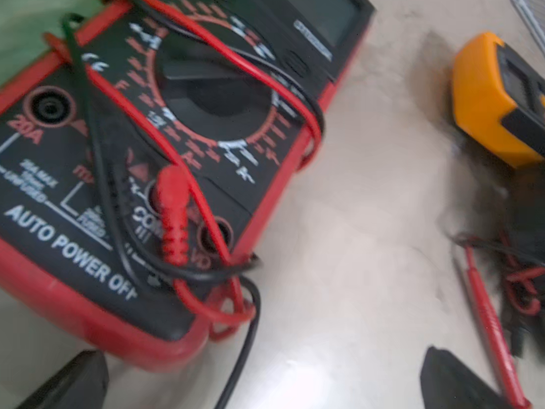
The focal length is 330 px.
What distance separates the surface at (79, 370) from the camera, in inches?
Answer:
3.4 inches
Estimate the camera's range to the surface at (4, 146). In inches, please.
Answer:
3.2 inches
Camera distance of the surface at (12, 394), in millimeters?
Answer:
100 millimeters
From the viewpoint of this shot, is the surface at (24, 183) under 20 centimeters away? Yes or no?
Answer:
yes
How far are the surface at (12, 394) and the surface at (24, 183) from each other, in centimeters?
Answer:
6.1 centimeters
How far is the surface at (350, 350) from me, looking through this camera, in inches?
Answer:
6.1 inches
